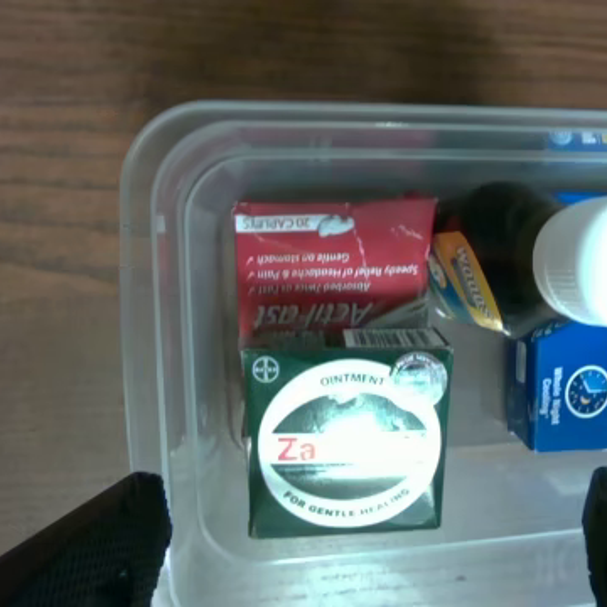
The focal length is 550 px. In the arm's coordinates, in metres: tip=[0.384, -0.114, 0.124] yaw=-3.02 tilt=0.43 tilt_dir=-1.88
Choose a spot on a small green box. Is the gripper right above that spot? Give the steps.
Small green box: at (349, 386)
Going straight down, the gripper lands at: (316, 402)
Gap right in the image ≈ 0.010 m
Gap up in the image ≈ 0.005 m
Image right, in the arm's axes = (cos(yaw), sin(yaw)) = (cos(-3.02), sin(-3.02)) = (-0.993, -0.121)
Image up, in the arm's axes = (-sin(yaw), cos(yaw)) = (0.121, -0.993)
Move = gap right * image right + gap up * image up = 0.010 * (-0.993, -0.121) + 0.005 * (0.121, -0.993) = (-0.009, -0.006) m
Goal = tip + move = (0.384, -0.114) + (-0.009, -0.006) = (0.375, -0.120) m
Distance to move = sqrt((-0.009)^2 + (-0.006)^2) = 0.011 m
Lined up (within 0.02 m)? 0.011 < 0.02, so yes
